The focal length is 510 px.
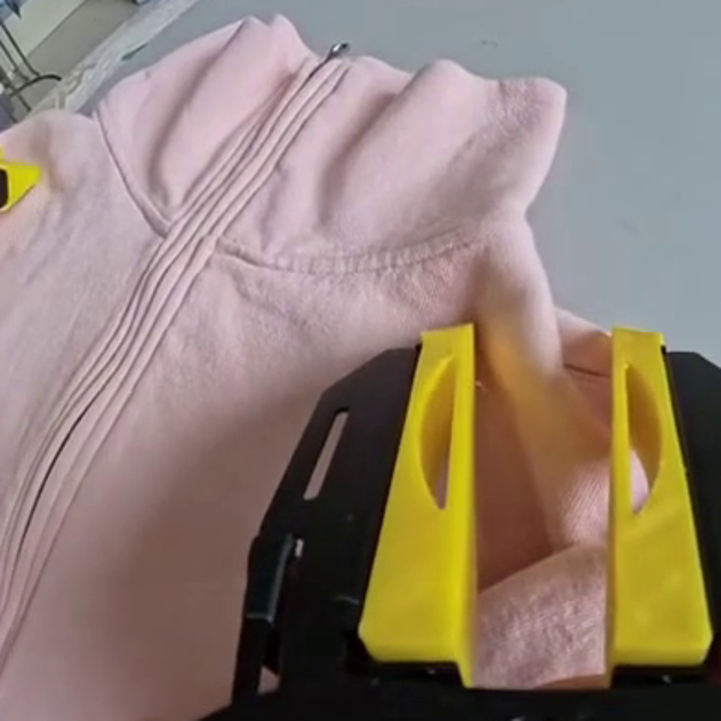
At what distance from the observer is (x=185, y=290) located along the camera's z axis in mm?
244

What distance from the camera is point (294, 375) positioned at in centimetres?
21.7

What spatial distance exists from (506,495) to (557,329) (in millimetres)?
67

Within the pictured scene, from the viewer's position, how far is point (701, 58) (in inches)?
10.08

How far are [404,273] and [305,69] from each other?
6.30 inches

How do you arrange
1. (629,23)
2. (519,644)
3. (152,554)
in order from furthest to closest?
1. (629,23)
2. (152,554)
3. (519,644)

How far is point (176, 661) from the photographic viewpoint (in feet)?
0.620

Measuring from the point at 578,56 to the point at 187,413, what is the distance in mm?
307

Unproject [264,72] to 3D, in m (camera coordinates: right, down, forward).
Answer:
(-0.068, -0.170, 0.292)

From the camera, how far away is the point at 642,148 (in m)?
0.236

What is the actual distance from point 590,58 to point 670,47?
64mm

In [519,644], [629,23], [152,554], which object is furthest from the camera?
[629,23]

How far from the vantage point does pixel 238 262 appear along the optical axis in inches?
9.55

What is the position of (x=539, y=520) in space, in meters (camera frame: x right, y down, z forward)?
(0.060, 0.057, 0.168)

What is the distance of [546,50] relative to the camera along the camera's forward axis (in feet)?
0.934

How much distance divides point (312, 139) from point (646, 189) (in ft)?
0.584

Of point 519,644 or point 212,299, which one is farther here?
point 212,299

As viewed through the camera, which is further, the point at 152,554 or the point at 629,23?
the point at 629,23

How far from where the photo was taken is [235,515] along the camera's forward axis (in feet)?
0.664

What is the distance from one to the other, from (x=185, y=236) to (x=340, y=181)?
3.26 inches

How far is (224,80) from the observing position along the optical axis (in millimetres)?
289

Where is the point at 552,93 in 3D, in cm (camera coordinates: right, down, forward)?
(9.4, -14.4, 23.8)
